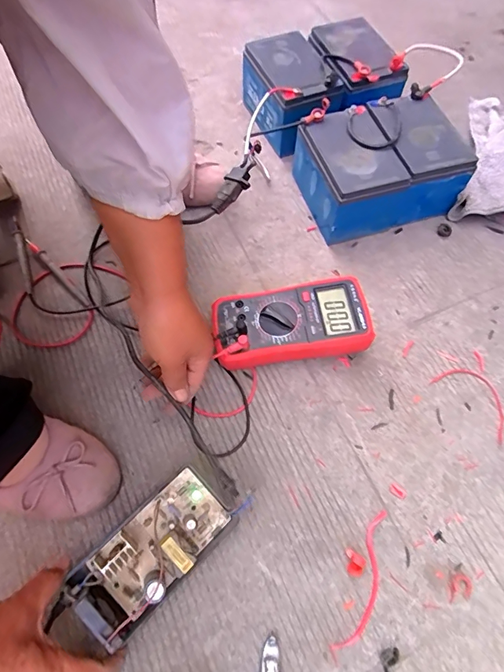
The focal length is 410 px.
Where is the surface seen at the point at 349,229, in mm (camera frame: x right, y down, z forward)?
(136, -150, 581)

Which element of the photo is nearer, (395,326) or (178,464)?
(178,464)

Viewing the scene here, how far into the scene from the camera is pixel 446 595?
16.09 inches

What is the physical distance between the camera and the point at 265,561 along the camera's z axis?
16.54 inches

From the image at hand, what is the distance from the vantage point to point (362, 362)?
0.519 metres

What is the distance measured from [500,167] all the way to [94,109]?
56.7cm

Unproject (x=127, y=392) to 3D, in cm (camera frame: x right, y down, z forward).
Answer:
(-14.9, 6.8, 49.5)

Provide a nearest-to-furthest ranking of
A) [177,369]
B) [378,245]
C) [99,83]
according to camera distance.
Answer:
[99,83] < [177,369] < [378,245]

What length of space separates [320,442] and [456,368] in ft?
0.659

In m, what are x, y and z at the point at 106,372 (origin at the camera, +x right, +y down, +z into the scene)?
(-0.178, 0.044, 0.506)

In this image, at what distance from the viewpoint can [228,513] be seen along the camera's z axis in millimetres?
426

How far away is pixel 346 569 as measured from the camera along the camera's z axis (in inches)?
16.43

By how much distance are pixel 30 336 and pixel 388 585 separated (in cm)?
49.6

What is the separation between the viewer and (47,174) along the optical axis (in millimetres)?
650

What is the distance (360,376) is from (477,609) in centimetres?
25.7

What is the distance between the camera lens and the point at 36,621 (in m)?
0.327

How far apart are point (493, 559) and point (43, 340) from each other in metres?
0.567

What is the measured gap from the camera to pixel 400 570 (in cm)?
41.9

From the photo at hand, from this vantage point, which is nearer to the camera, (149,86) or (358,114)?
(149,86)

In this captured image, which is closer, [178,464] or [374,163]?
[178,464]

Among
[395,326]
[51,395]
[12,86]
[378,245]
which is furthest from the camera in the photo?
[12,86]

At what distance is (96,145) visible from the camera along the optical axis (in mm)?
283

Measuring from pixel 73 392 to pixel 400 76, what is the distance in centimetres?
65.0
